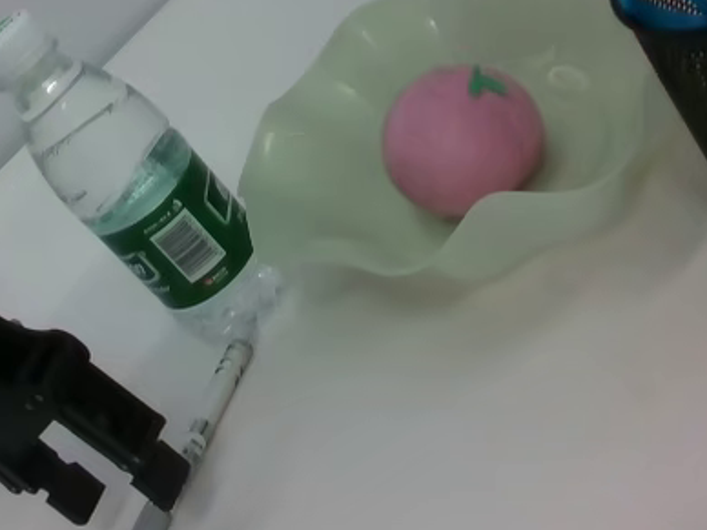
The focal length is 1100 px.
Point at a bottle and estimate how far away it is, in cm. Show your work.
Location: (110, 153)
Endpoints: (83, 219), (174, 130)
Span in the image = sqrt((174 - 83)^2 + (219 - 130)^2) = 127 px
Real span ≈ 5.6 cm
Distance from the camera = focal length * real span / span in the image = 1100 * 5.6 / 127 = 48.5 cm
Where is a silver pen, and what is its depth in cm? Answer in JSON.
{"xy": [153, 521], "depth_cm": 44.5}
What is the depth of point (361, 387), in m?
0.437
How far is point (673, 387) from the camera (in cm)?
34.8
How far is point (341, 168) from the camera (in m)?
0.523
